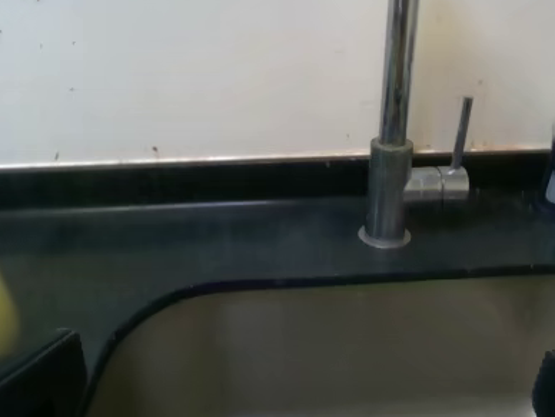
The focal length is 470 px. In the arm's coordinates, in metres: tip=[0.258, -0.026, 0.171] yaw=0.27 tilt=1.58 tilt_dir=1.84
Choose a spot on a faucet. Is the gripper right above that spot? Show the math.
Faucet: pixel (436, 184)
Spot straight below the gripper: below the picture
Offset right in the picture ~ 0.101 m
Offset up in the picture ~ 0.306 m
Picture right, in the arm's axes = (cos(yaw), sin(yaw)) = (cos(0.27), sin(0.27)) = (0.964, 0.267)
Picture up, in the arm's axes = (-sin(yaw), cos(yaw)) = (-0.267, 0.964)
Move = offset right * picture right + offset up * picture up = 0.101 * (0.964, 0.267) + 0.306 * (-0.267, 0.964) = (0.016, 0.322) m
Goal = tip + move = (0.258, -0.026) + (0.016, 0.322) = (0.274, 0.296) m
Length of the move = sqrt(0.016**2 + 0.322**2) = 0.322 m
Lined up (within 0.02 m)? 0.322 >= 0.02, so no
